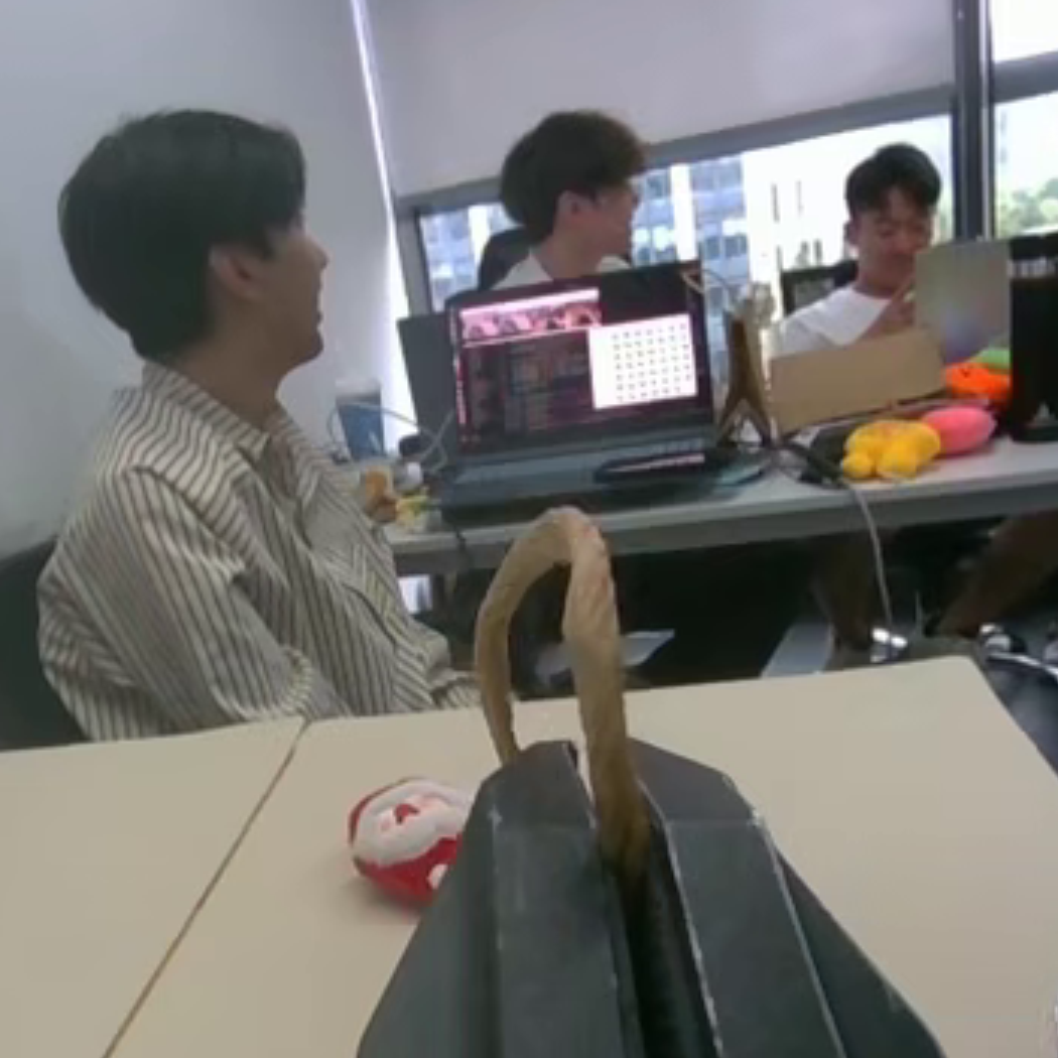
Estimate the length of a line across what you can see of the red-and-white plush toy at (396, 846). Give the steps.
Real span ≈ 5.6 cm
Endpoints: (378, 883), (430, 780)
Span in pixels = √((430 − 378)² + (883 − 780)²) = 115 px
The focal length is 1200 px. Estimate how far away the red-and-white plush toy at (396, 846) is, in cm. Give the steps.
Distance = focal length × real span / span in pixels = 1200 × 5.6 / 115 = 58.4 cm
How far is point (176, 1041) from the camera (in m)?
0.48
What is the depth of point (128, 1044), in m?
0.48
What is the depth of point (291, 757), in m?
0.78
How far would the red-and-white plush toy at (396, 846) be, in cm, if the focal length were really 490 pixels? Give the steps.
Distance = focal length × real span / span in pixels = 490 × 5.6 / 115 = 23.9 cm
